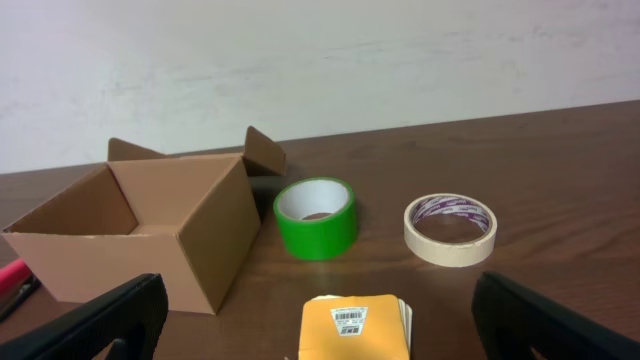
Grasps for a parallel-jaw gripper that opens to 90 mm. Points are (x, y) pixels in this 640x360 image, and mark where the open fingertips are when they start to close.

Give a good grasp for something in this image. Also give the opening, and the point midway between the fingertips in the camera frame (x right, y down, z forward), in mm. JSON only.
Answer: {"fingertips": [[395, 226], [423, 229]], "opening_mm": 30, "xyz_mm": [101, 54, 354]}

